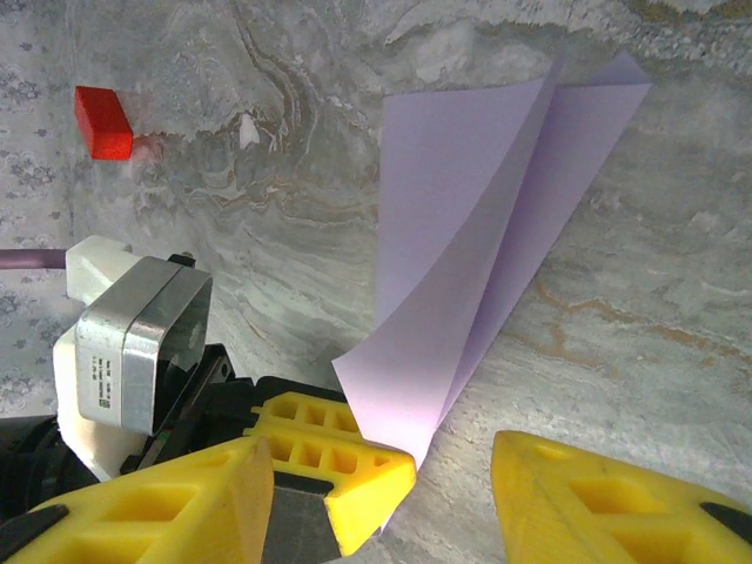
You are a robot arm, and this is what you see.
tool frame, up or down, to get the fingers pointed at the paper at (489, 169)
up
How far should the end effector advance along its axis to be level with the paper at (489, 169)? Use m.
approximately 0.075m
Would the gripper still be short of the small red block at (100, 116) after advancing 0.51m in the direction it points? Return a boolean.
false
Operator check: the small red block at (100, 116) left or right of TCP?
left
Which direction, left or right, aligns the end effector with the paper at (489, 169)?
right
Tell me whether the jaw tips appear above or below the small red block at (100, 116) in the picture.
below
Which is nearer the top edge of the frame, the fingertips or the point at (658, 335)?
the point at (658, 335)
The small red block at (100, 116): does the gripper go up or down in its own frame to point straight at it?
up
